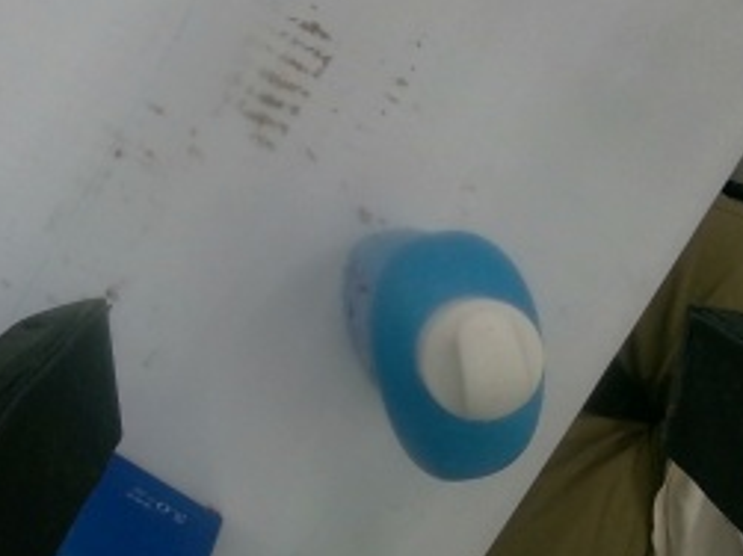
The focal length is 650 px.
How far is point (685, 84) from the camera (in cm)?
35.6
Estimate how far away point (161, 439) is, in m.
0.358
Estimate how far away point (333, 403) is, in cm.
36.0
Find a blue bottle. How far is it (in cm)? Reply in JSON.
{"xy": [436, 297], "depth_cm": 18.1}
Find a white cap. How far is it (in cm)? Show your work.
Pixel: (481, 347)
Edge pixels: (418, 359), (543, 359)
Size in pixels = 543 − 418 = 125 px
True size ≈ 3.2 cm
Distance = focal length × true size ÷ size in pixels = 650 × 3.2 ÷ 125 = 16.6 cm
